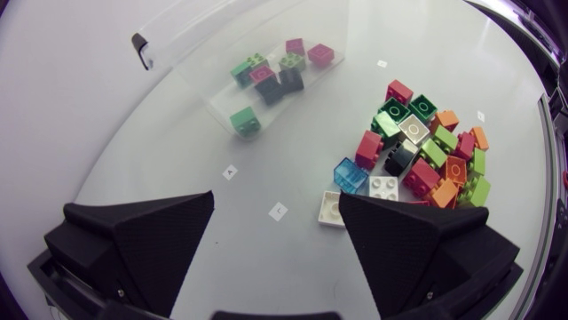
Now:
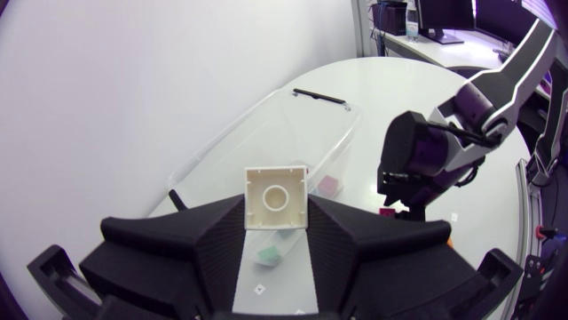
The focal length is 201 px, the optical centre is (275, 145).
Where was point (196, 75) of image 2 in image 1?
out of view
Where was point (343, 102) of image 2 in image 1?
out of view
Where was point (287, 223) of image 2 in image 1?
moved
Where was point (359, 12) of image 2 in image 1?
out of view
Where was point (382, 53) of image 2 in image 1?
out of view
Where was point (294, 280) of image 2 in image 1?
[276, 158]
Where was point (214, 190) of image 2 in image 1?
[189, 49]
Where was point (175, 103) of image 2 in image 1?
out of view
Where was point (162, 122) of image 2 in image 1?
[151, 13]
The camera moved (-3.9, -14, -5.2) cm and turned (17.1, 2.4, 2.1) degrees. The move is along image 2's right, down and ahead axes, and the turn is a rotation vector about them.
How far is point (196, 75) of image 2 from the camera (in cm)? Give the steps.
In image 1: out of view, so can't triangulate
Estimated depth ≈ 50.4 cm
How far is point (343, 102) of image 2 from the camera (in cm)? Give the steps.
In image 1: out of view, so can't triangulate
Estimated depth ≈ 30.3 cm
